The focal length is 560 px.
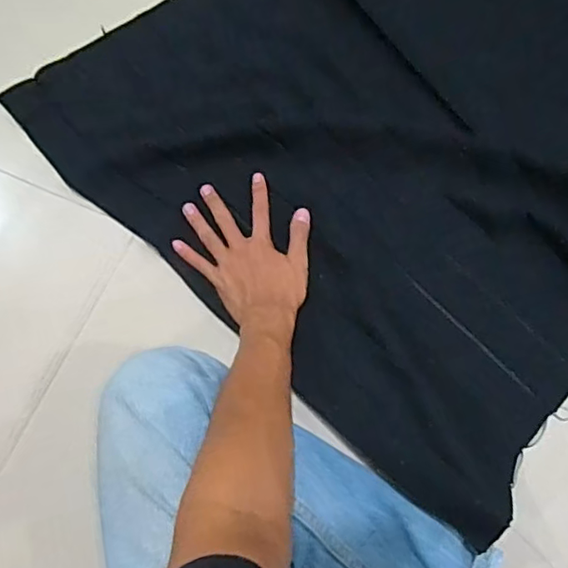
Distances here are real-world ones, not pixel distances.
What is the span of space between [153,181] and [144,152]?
4.2 centimetres

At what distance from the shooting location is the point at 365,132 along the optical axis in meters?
0.643

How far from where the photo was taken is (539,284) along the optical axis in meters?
0.570

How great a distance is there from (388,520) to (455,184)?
1.185 ft

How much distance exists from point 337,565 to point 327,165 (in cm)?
41.0

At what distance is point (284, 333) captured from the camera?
0.524 m

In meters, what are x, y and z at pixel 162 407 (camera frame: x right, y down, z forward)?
(-0.097, 0.102, 0.476)

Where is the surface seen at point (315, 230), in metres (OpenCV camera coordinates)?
(0.037, -0.058, 0.621)

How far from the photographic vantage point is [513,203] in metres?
0.592

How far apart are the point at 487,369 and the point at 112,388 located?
1.181 ft

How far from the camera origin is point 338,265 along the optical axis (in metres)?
0.600

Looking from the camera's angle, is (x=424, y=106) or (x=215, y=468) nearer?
(x=215, y=468)

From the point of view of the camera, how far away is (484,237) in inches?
23.31

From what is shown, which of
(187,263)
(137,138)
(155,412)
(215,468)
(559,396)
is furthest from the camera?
(137,138)

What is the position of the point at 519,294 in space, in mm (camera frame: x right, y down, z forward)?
(254, 11, 574)

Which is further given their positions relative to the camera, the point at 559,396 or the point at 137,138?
the point at 137,138

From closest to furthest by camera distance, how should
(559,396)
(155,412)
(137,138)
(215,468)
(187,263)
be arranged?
(215,468)
(155,412)
(559,396)
(187,263)
(137,138)

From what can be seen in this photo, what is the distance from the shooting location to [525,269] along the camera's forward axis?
57.6 cm

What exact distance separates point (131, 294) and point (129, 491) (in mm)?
231

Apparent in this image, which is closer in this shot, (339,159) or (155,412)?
(155,412)

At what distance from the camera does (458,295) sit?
1.923 feet

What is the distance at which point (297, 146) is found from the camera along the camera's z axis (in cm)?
65.5

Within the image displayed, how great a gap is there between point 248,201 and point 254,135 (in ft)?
0.286
